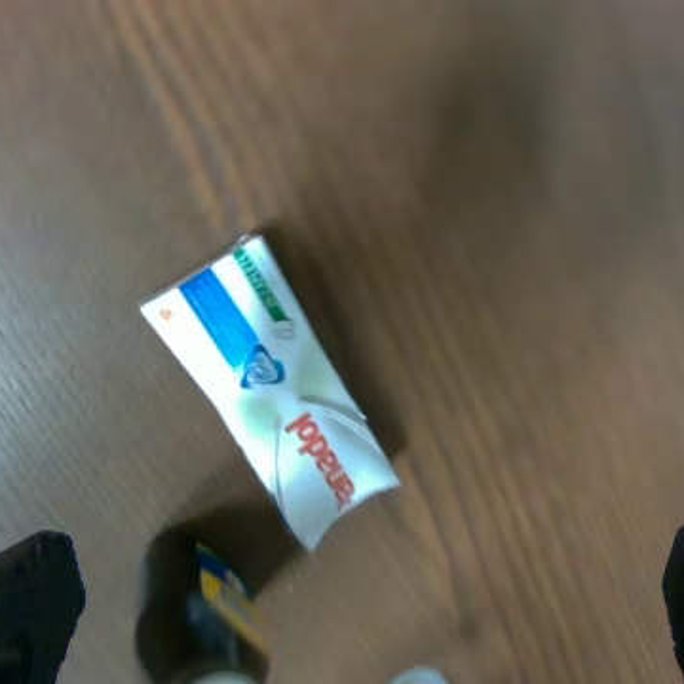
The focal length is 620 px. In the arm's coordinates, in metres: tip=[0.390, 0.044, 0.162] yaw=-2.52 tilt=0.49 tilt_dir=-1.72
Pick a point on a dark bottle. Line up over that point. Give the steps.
Dark bottle: at (198, 637)
Going straight down, the gripper lands at: (219, 390)
Error right in the picture ≈ -0.013 m
Error up in the picture ≈ -0.072 m
Picture right, in the arm's axes = (cos(yaw), sin(yaw)) = (cos(-2.52), sin(-2.52)) = (-0.813, -0.582)
Picture up, in the arm's axes = (-sin(yaw), cos(yaw)) = (0.582, -0.813)
Move = error right × picture right + error up × picture up = -0.013 × (-0.813, -0.582) + (-0.072) × (0.582, -0.813) = (-0.031, 0.066) m
New position = tip + move = (0.390, 0.044) + (-0.031, 0.066) = (0.359, 0.110) m
Distance to move = √((-0.031)² + 0.066²) = 0.073 m
Lined up to begin with (within 0.02 m)? 0.073 ≥ 0.02, so no
